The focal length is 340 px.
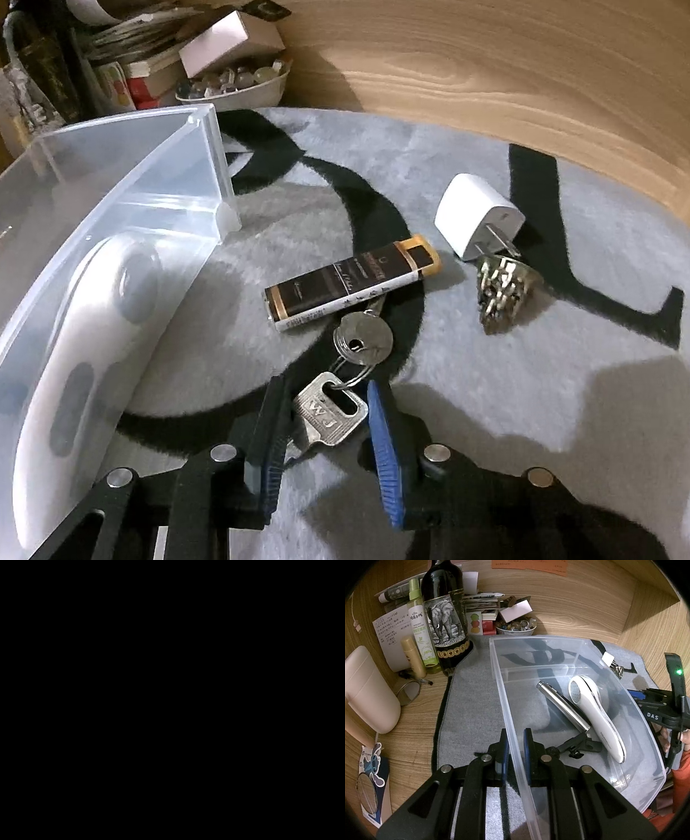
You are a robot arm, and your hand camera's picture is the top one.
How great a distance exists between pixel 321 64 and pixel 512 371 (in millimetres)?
318

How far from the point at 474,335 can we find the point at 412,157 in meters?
0.14

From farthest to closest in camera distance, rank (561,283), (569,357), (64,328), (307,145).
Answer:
(307,145), (561,283), (569,357), (64,328)

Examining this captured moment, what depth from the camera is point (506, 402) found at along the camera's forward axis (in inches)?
4.93

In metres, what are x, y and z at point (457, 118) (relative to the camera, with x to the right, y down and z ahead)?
(0.110, -0.158, 0.296)

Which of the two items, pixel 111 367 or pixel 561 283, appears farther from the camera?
pixel 561 283

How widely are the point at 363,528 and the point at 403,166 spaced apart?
0.694 feet

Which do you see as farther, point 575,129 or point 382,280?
point 575,129

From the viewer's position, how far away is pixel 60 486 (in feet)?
0.26

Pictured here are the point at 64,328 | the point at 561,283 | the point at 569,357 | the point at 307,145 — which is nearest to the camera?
the point at 64,328

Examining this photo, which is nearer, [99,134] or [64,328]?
[64,328]

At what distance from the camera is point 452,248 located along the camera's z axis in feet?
0.58

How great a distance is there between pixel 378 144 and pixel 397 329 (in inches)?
6.17

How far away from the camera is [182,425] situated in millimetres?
119

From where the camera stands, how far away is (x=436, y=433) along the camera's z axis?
0.391 ft

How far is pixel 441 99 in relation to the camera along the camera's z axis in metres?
0.29

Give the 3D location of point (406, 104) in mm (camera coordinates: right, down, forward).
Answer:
(62, -173, 303)

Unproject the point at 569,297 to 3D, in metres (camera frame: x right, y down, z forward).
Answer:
(0.122, 0.007, 0.158)

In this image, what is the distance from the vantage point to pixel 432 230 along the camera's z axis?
187 mm

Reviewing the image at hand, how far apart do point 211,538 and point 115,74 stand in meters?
0.36

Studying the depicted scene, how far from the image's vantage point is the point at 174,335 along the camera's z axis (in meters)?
0.15

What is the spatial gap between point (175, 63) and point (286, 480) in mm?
345

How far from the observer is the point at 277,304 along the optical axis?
143 millimetres
